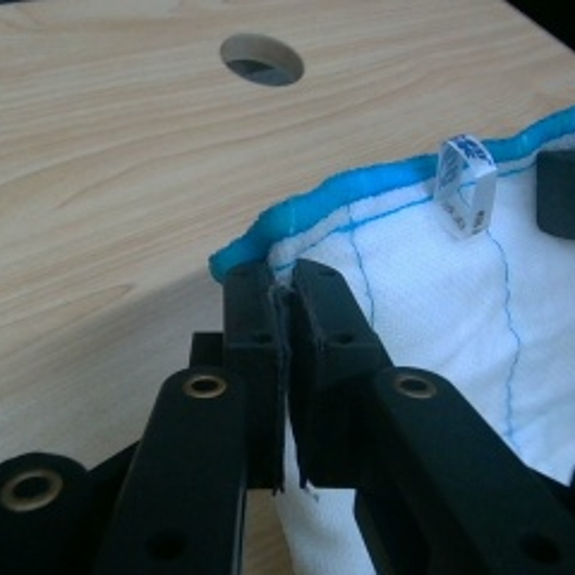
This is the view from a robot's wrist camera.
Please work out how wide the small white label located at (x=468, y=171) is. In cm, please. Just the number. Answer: 1.1
